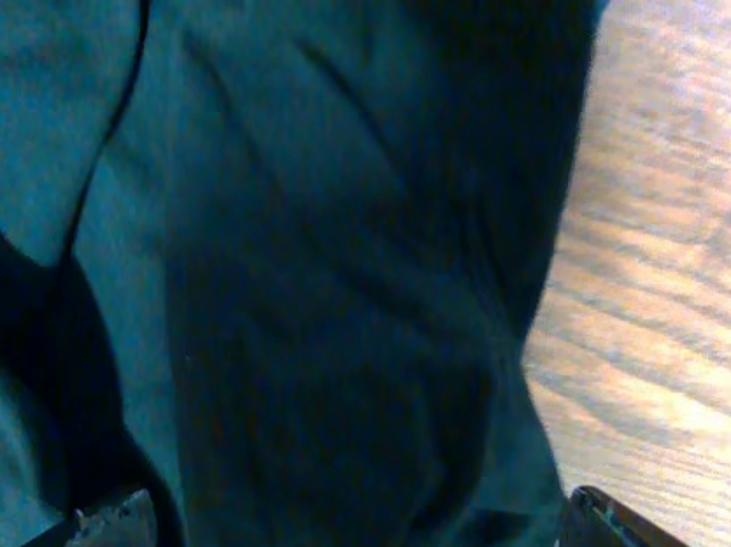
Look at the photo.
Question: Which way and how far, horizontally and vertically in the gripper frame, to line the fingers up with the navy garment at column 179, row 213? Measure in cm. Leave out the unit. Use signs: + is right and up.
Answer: (-4.8, 3.0)

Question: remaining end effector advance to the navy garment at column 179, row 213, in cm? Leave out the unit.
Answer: 7.8

